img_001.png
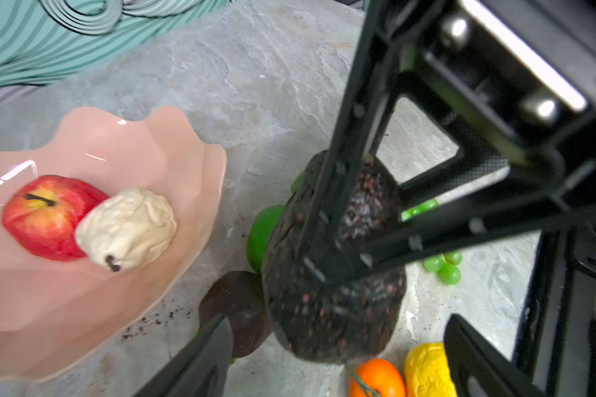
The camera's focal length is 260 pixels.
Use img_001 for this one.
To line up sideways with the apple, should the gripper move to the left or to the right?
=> Left.
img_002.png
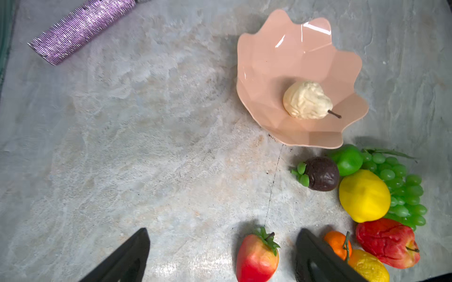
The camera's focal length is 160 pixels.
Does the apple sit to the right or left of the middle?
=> Right.
